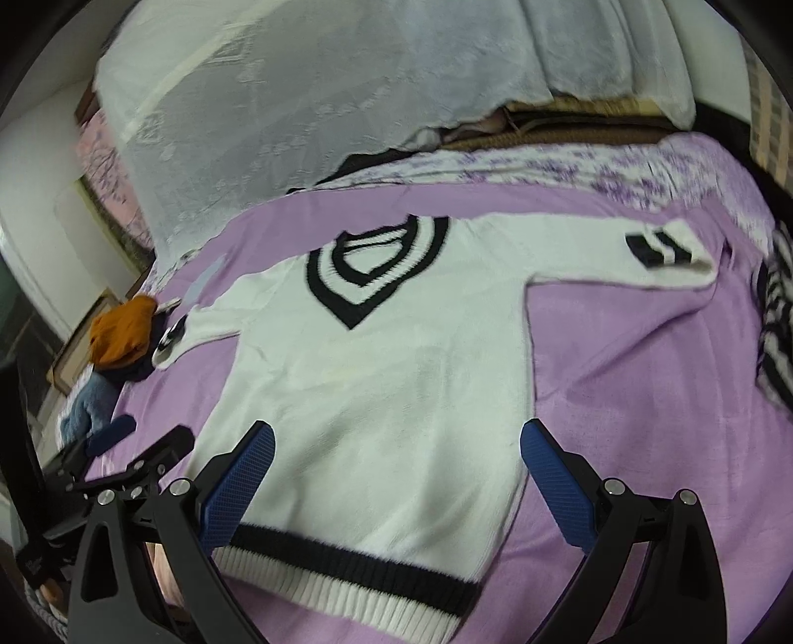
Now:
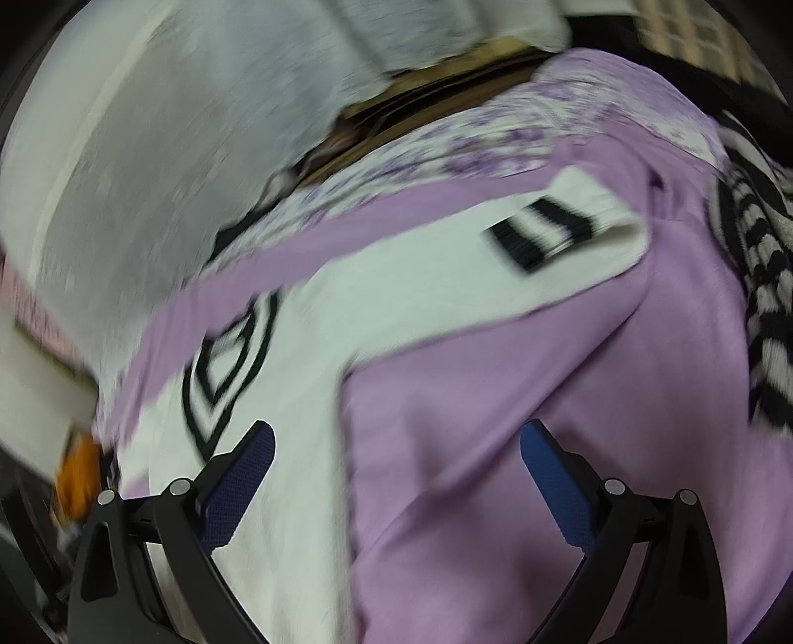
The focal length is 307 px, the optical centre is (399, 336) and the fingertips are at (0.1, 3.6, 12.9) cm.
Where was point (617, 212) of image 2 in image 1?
[703, 253]
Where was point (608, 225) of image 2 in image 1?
[696, 258]
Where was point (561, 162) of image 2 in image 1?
[673, 214]
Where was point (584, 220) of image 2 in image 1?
[684, 252]
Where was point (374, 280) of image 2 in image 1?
[542, 237]
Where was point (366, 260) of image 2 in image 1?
[532, 222]
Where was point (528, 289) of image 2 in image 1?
[648, 276]
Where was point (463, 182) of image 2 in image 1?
[607, 200]
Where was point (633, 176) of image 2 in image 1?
[715, 239]
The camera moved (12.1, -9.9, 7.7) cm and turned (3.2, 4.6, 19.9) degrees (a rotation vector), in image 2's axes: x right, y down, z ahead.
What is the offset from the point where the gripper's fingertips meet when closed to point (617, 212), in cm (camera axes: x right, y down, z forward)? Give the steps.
In image 1: (703, 253)
Lens distortion: too large to triangulate
Estimated depth ≈ 14.7 cm
Right of the camera ≈ 13.9 cm
Down from the camera ≈ -7.9 cm
Offset = (right, down, depth) − fingertips = (13.9, -7.9, 14.7) − (0.1, 3.6, 12.9) = (13.8, -11.5, 1.8) cm
Is that point where the fingertips would close? no
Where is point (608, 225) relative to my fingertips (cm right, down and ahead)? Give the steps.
In image 1: (696, 258)
Lens distortion: too large to triangulate
Estimated depth ≈ 14.7 cm
Right of the camera ≈ 12.9 cm
Down from the camera ≈ -6.8 cm
Offset = (right, down, depth) − fingertips = (12.9, -6.8, 14.7) − (0.1, 3.6, 12.9) = (12.8, -10.4, 1.8) cm
Is that point where the fingertips would close? no
